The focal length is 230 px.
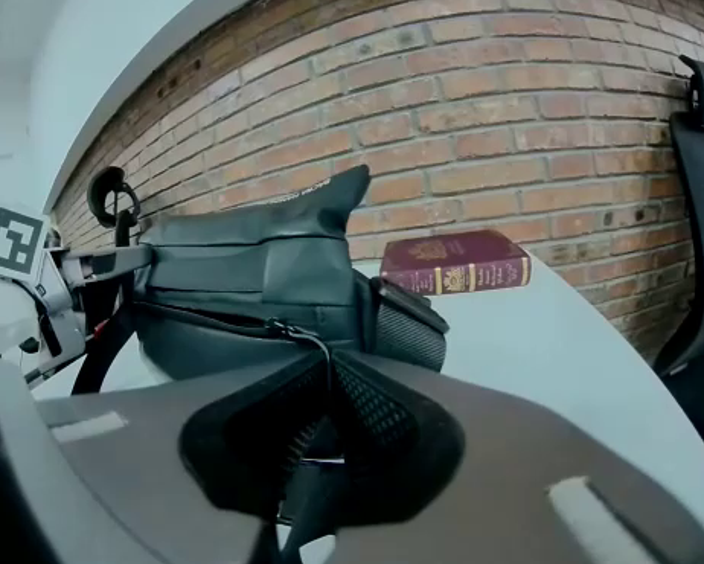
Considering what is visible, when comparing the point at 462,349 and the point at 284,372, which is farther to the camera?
the point at 462,349

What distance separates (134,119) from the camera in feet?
1.587

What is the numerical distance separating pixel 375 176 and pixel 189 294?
392 millimetres

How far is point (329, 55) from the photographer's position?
12.86 inches

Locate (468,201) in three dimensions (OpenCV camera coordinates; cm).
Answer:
(23.1, -14.9, 40.7)

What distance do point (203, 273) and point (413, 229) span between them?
0.398 metres

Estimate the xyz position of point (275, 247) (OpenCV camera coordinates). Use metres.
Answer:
(-0.050, -0.021, 0.142)

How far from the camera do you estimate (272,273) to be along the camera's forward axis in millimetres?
138

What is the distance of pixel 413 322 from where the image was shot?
0.121 meters

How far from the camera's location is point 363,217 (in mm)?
471

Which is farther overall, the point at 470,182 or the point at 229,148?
the point at 229,148

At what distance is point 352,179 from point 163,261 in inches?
8.39

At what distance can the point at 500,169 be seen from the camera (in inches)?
14.34

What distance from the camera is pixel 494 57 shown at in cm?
26.6

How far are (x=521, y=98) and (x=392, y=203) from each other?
0.333 metres

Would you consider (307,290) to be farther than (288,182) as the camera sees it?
No

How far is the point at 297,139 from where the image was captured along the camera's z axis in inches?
16.70

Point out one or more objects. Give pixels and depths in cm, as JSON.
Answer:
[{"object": "book", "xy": [456, 264], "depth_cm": 31.6}, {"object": "bag", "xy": [246, 267], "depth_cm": 14.8}]
